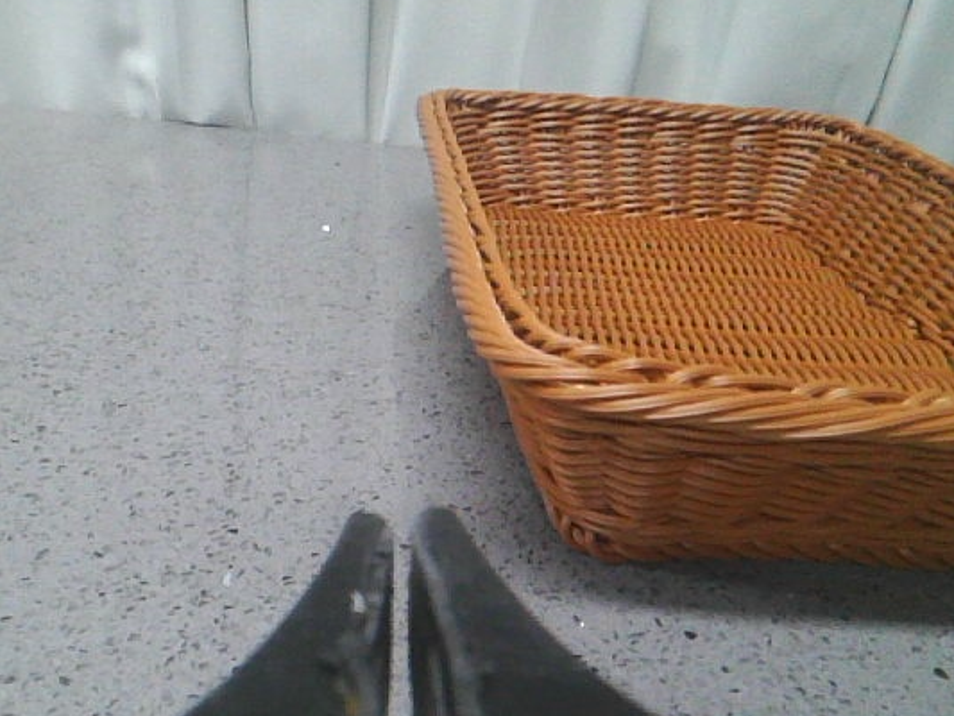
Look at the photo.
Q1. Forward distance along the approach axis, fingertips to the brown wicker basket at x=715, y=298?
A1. 27.8 centimeters.

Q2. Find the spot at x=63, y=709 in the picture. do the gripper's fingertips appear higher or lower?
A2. The gripper's fingertips are higher in the picture.

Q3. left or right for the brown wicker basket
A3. The brown wicker basket? right.

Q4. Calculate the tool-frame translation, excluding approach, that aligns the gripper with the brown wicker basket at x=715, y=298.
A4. You'd move 14.3 centimeters right and 3.7 centimeters down.

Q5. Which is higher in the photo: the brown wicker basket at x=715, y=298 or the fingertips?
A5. In the photo, the brown wicker basket at x=715, y=298 appears higher than the fingertips.

